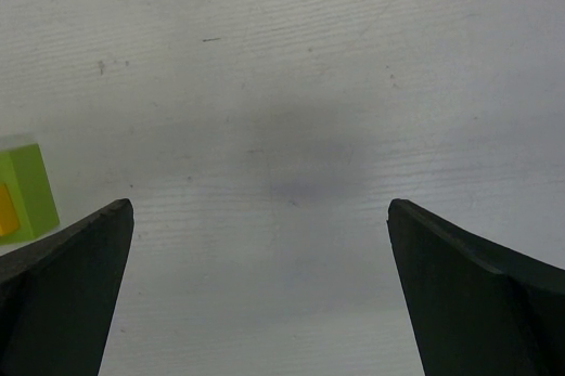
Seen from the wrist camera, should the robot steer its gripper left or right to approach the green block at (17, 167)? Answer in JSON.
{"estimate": "left"}

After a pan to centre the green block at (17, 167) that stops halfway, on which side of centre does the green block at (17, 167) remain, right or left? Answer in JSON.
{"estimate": "left"}

